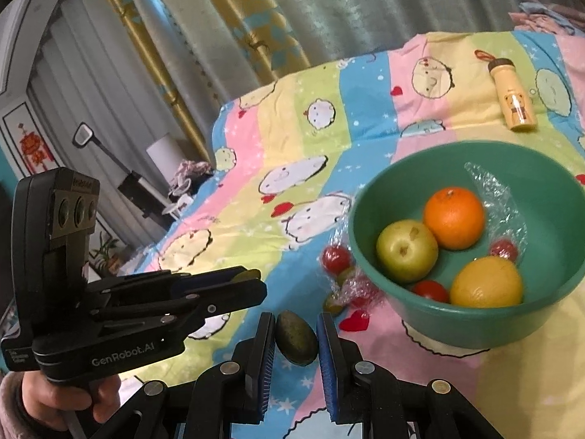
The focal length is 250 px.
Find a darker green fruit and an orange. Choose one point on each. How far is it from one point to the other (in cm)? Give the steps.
Darker green fruit: pixel (295, 337), depth ≈ 11.0 cm
Orange: pixel (453, 215), depth ≈ 19.0 cm
Gap in the image plane ≈ 15.6 cm
Depth gap = 19.0 - 11.0 = 8.0 cm
Straight-line distance = sqrt(gap in the image plane^2 + depth gap^2) = sqrt(15.6^2 + 8.0^2) = 17.5 cm
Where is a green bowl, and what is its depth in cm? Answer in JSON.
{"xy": [485, 330], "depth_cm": 10.4}
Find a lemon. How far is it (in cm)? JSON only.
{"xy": [490, 282], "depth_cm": 12.7}
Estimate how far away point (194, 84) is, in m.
0.93
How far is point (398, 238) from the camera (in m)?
0.19
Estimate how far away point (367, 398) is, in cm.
6.8
